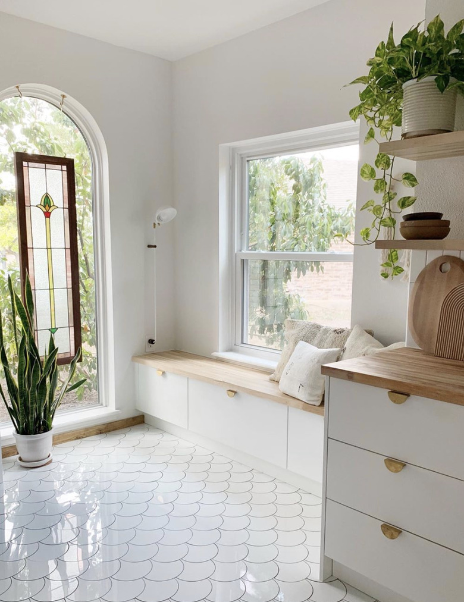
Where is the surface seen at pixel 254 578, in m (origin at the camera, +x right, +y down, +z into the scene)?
(0.09, 1.09, 1.97)

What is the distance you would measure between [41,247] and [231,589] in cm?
231

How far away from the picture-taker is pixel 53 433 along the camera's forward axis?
3154mm

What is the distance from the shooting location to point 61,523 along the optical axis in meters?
2.37

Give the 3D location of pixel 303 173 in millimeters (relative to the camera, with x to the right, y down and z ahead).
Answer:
(441, -785, 3090)

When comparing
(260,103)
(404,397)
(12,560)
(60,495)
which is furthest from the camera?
(260,103)

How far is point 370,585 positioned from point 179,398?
1712mm

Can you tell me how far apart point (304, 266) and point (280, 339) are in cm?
53

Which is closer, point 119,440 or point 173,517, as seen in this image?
point 173,517

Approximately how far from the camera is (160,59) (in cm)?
357

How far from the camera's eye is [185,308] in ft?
12.4

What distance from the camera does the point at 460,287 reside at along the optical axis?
6.36ft

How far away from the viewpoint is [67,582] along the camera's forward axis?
195 centimetres

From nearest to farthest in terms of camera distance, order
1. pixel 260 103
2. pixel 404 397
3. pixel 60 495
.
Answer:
pixel 404 397 < pixel 60 495 < pixel 260 103

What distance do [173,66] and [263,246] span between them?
1.50 meters

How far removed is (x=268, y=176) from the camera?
3295 millimetres

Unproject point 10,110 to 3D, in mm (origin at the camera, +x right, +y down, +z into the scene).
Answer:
(-1361, -1171, 3084)

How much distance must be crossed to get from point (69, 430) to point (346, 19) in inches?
116

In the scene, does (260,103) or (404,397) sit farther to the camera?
(260,103)

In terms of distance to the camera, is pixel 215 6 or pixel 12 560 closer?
pixel 12 560

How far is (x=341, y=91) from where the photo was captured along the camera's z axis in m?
2.67

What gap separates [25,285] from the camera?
3.08 m

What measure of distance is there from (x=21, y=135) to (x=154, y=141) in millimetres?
907
